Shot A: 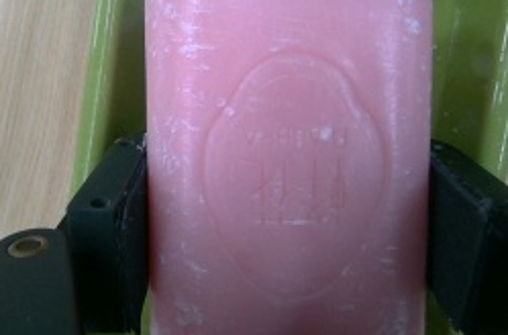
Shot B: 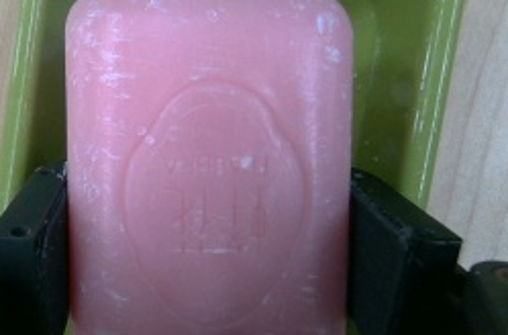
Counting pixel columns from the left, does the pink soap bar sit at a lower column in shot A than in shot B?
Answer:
no
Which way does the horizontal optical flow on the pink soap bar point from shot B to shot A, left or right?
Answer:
right
